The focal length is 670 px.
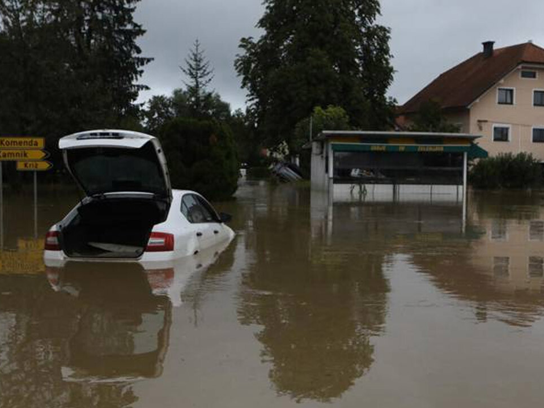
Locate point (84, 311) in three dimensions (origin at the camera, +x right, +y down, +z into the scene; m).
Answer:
(-2.00, 1.15, 7.13)

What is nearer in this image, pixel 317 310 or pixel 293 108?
pixel 317 310

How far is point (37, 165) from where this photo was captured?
14711 mm

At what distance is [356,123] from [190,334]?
3831 centimetres

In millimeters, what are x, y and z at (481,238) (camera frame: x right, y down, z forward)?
(4564, 745, 14423)

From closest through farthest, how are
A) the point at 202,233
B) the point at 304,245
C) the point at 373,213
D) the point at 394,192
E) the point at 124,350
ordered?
the point at 124,350 < the point at 202,233 < the point at 304,245 < the point at 373,213 < the point at 394,192

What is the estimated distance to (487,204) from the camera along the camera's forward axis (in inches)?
1040

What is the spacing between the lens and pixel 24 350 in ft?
18.6

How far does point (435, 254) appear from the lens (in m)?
11.9

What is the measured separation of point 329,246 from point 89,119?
69.5 ft

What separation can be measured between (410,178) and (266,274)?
22.9m

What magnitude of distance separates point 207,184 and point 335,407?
1947 cm

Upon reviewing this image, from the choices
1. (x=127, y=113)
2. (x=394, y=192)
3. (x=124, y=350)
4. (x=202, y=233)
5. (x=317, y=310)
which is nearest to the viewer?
(x=124, y=350)

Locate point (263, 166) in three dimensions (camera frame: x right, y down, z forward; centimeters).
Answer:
(-90, -386, 6814)

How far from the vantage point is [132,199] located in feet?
32.3

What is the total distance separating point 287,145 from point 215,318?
3999cm

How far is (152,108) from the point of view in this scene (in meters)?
66.1

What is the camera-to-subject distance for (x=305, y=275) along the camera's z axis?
9.53 metres

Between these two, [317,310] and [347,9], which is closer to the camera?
[317,310]

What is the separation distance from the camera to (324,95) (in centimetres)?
4196

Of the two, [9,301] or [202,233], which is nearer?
[9,301]

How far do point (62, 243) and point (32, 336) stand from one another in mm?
3297

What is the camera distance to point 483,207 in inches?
983
